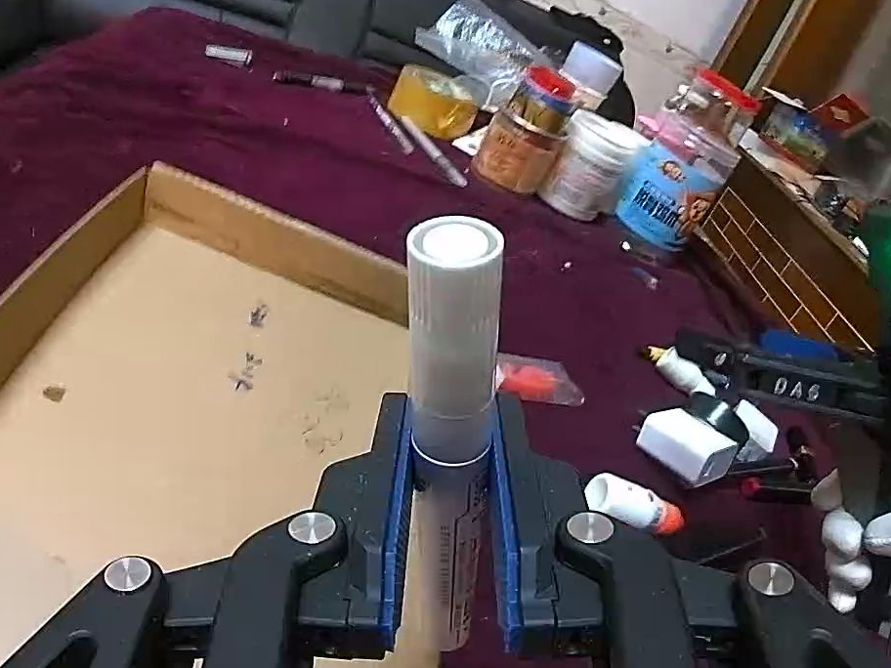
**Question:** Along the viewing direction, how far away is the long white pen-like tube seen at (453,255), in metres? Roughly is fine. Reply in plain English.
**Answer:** From the viewpoint of this photo, the long white pen-like tube seen at (453,255) is 0.09m away.

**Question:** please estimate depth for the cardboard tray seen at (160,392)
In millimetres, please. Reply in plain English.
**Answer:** Looking through the camera, the cardboard tray seen at (160,392) is about 255mm away.

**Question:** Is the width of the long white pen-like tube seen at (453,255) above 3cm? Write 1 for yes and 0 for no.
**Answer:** 0

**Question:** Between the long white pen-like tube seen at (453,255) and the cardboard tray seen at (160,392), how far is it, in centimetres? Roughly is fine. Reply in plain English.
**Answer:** Straight-line distance, the cardboard tray seen at (160,392) to the long white pen-like tube seen at (453,255): 22cm.

